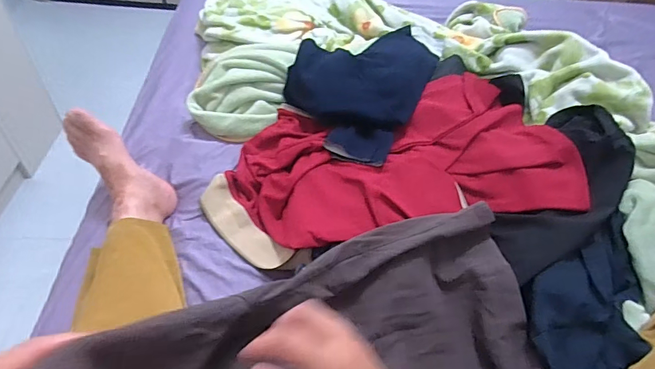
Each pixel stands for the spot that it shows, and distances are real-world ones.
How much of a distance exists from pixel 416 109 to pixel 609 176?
321mm

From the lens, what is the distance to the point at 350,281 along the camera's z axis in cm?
51.7

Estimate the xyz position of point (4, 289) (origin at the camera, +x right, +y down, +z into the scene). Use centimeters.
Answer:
(-94.9, 30.8, 122.2)

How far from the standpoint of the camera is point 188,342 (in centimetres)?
36.2

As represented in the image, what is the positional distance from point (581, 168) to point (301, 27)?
0.61 meters

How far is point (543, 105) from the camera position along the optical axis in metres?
0.74

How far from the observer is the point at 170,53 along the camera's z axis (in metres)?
0.96

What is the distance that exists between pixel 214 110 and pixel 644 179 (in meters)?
0.73

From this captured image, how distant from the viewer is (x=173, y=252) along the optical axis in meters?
0.60

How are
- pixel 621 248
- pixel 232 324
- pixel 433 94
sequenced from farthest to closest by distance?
1. pixel 433 94
2. pixel 621 248
3. pixel 232 324

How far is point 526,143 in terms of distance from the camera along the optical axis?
703mm

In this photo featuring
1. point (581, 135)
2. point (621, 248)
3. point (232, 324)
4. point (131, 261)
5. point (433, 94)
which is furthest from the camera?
point (433, 94)

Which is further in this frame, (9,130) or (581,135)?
(9,130)

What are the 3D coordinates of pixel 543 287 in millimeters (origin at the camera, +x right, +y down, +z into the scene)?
(284, 136, 546)

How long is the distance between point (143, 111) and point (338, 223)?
47.5cm

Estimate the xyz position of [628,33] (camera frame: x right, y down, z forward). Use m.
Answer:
(0.833, -0.417, 1.150)

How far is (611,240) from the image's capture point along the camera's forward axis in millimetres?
605

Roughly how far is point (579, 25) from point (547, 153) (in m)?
0.79

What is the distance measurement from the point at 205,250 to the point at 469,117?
499mm

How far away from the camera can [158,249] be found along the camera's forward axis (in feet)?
1.92

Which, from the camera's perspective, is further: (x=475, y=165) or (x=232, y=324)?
(x=475, y=165)

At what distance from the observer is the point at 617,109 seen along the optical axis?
70.3cm

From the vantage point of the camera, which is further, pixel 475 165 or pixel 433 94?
pixel 433 94
